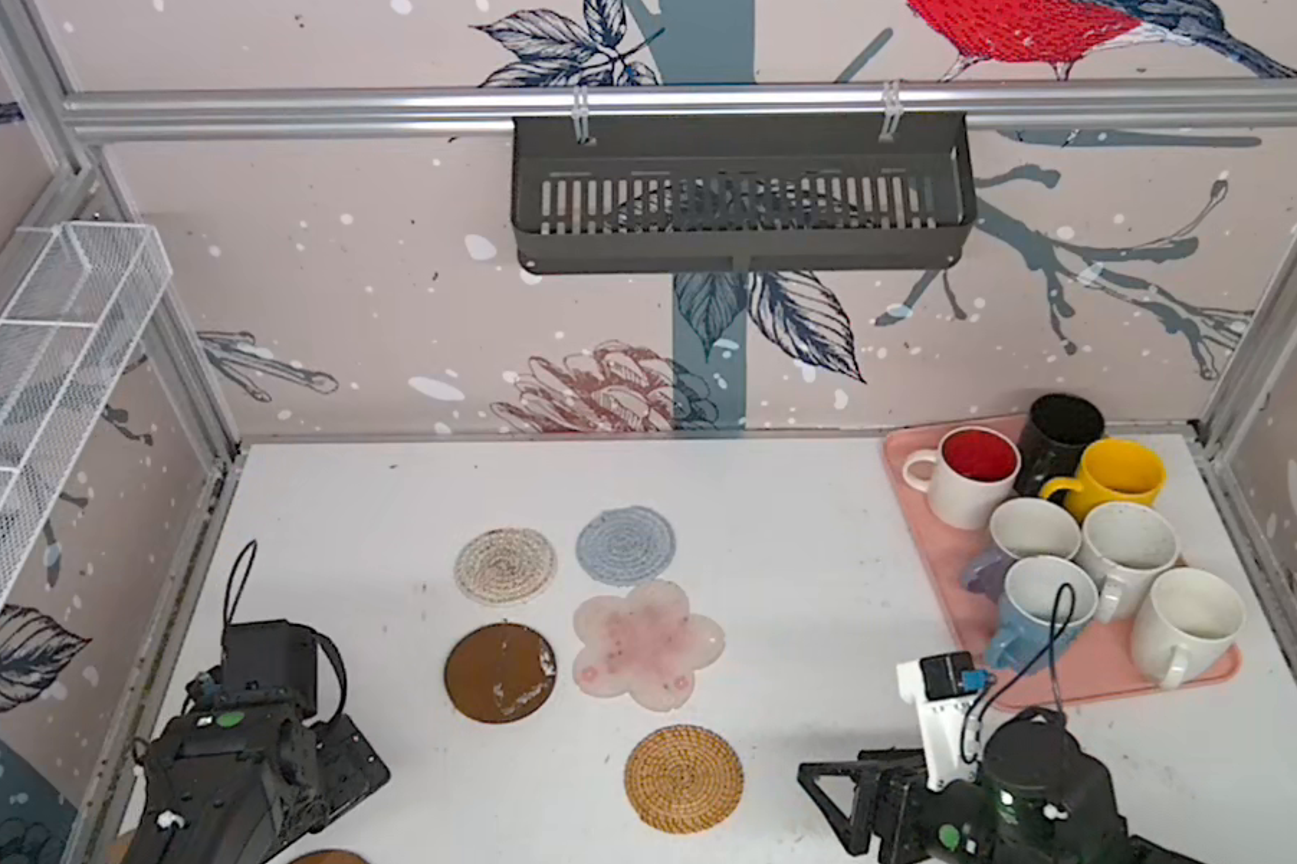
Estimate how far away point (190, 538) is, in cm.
121.1
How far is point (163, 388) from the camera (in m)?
1.17
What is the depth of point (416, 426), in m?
1.26
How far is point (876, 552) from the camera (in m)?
1.12
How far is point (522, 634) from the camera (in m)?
1.05
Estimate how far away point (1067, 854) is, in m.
0.61
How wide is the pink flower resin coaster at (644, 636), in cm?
14.8
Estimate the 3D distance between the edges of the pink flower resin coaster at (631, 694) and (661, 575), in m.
0.14
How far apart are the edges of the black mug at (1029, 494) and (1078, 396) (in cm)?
12.5
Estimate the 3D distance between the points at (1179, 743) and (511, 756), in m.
0.62
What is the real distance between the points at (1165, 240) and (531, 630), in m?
0.77
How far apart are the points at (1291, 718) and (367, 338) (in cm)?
102.9
